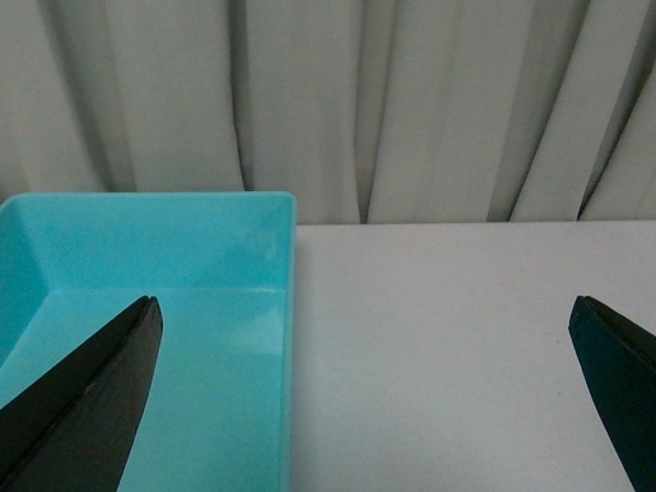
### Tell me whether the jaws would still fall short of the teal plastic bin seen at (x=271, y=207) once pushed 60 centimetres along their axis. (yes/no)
no

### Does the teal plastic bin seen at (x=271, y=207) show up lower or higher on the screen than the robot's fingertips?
higher

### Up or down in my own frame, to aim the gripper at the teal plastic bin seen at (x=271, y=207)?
down

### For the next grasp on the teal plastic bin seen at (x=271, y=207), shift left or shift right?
left

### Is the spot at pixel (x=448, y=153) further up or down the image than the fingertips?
up

